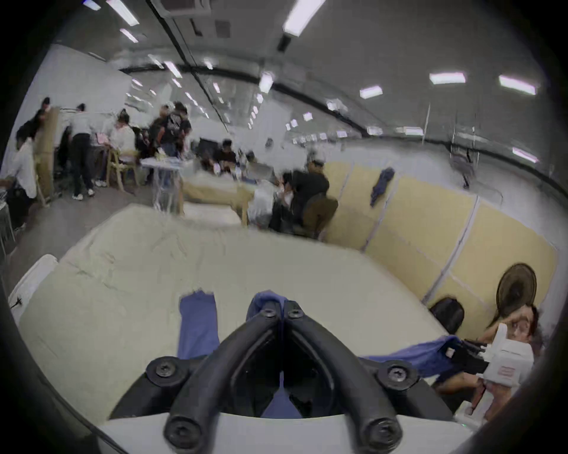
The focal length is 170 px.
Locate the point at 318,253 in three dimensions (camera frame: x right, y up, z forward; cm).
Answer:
(24.1, -17.6, 114.5)

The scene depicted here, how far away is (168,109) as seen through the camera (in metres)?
2.117

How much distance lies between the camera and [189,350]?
12.64 inches

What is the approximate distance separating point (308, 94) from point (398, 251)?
22.180 ft

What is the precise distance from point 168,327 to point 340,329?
0.600 meters

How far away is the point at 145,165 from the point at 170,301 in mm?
1391

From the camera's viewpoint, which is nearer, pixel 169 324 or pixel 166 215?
pixel 169 324

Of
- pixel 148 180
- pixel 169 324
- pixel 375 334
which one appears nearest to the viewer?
pixel 169 324

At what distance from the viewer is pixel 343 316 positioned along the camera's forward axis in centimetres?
63.0

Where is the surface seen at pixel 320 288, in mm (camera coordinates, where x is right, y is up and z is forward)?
(177, -298, 774)

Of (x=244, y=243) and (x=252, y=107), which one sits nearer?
(x=244, y=243)

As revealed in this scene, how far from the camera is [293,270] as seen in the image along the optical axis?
84.9cm

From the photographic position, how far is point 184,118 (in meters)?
2.369

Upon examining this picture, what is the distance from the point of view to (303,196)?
177.6 cm

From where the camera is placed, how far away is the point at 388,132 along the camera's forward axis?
5.905 m

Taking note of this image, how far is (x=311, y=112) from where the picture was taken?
6036 millimetres

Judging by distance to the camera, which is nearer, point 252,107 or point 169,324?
point 169,324

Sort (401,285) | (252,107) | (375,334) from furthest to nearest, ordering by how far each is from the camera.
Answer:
(252,107) > (401,285) > (375,334)

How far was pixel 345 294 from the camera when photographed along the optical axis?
0.785m

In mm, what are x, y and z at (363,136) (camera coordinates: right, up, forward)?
(3649, 4232, 6458)

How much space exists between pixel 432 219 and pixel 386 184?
0.772m

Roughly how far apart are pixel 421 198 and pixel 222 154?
3270mm

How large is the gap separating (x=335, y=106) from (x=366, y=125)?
6.182 feet
